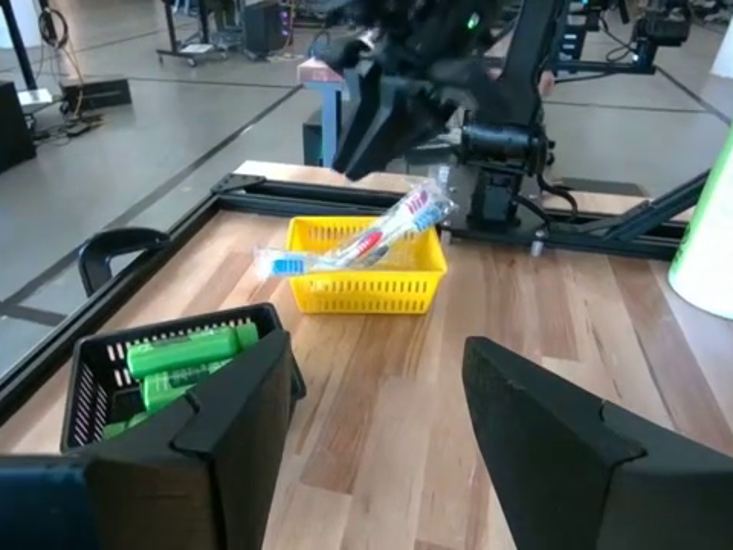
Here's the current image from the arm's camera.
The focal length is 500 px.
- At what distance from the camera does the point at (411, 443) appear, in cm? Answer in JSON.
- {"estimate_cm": 36.5}
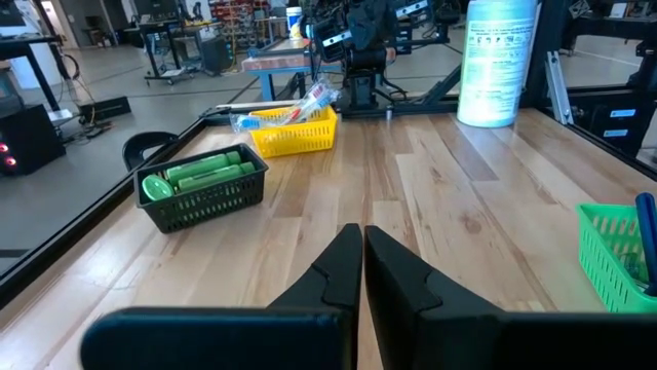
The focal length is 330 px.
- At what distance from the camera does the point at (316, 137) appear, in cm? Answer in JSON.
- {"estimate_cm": 57.1}
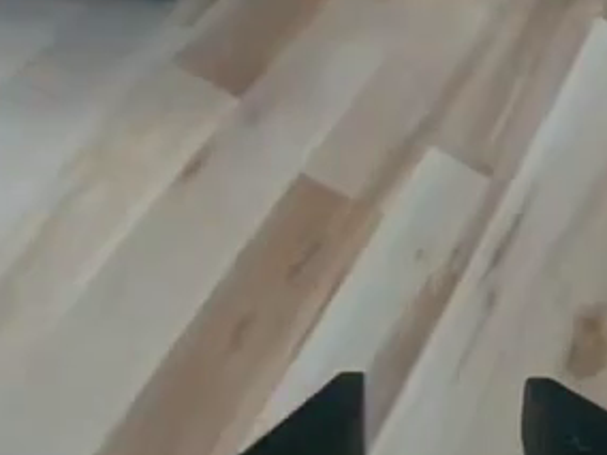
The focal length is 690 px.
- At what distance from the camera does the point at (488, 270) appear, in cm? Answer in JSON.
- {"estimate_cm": 30.8}
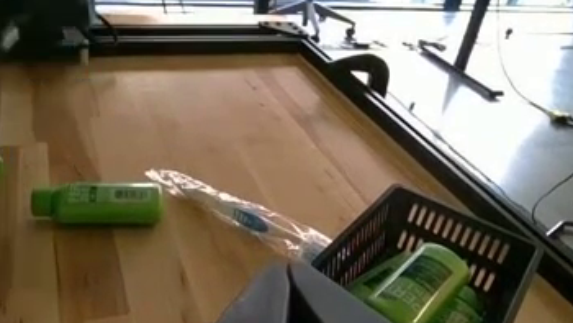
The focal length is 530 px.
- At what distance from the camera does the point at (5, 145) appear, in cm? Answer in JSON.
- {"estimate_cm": 47.1}
